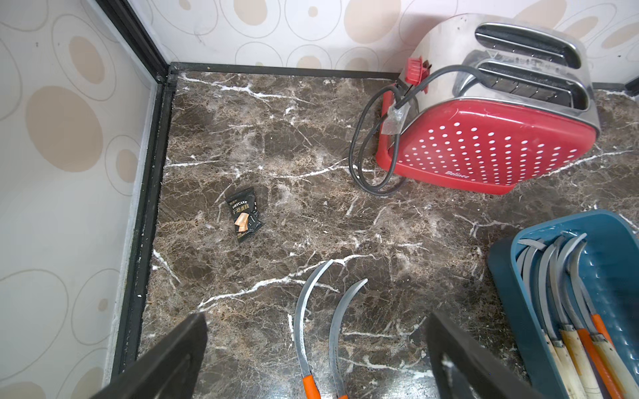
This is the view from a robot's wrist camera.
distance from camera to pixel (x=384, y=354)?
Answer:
Seen from the camera, pixel (x=384, y=354) lies at a depth of 36.3 centimetres.
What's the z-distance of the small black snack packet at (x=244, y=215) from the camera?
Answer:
The depth of the small black snack packet at (x=244, y=215) is 37.9 centimetres.
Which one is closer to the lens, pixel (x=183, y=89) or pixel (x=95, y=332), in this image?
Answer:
Weighing pixel (x=183, y=89) against pixel (x=95, y=332) for camera distance, the nearer is pixel (x=95, y=332).
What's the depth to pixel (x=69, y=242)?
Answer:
The range from the camera to pixel (x=69, y=242) is 30.8 centimetres.
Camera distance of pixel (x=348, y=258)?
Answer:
The depth at pixel (x=348, y=258) is 39.8 centimetres.
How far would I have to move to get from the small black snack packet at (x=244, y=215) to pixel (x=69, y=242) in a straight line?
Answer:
The distance separating the small black snack packet at (x=244, y=215) and pixel (x=69, y=242) is roughly 23.1 centimetres.
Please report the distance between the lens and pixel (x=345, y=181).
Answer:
The camera is separated from pixel (x=345, y=181) by 43.6 centimetres.
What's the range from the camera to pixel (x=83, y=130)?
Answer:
Pixel (x=83, y=130) is at a depth of 33.0 centimetres.
